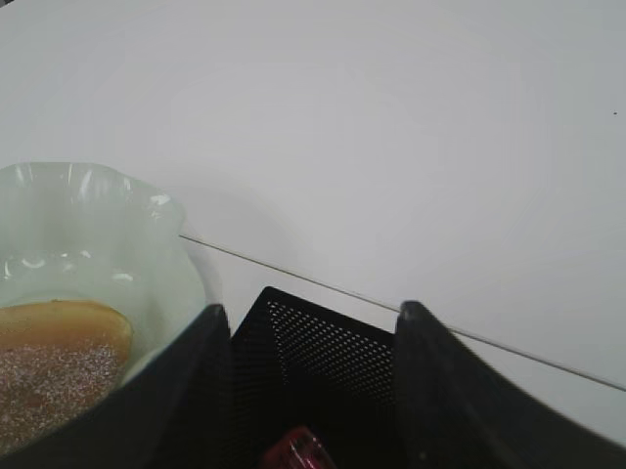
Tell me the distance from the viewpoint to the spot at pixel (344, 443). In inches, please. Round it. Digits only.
9
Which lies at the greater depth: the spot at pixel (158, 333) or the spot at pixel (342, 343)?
spot at pixel (158, 333)
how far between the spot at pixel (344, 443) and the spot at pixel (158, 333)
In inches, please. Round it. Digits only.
5
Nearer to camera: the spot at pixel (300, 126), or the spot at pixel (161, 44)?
spot at pixel (300, 126)
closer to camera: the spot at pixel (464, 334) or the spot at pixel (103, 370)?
spot at pixel (103, 370)
